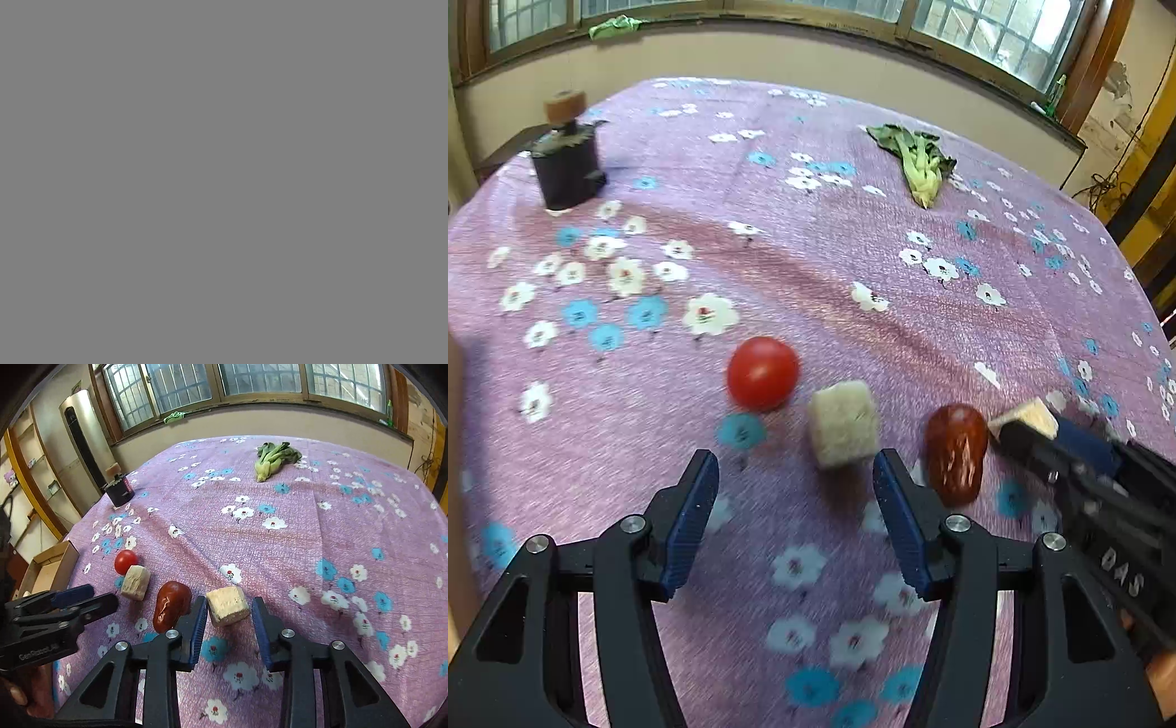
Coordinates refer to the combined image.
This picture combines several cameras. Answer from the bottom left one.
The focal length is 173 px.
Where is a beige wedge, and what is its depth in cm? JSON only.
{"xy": [227, 605], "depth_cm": 11.5}
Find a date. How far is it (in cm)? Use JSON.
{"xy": [171, 605], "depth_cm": 12.6}
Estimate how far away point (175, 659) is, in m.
0.062
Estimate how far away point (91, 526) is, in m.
0.291
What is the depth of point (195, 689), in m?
0.102
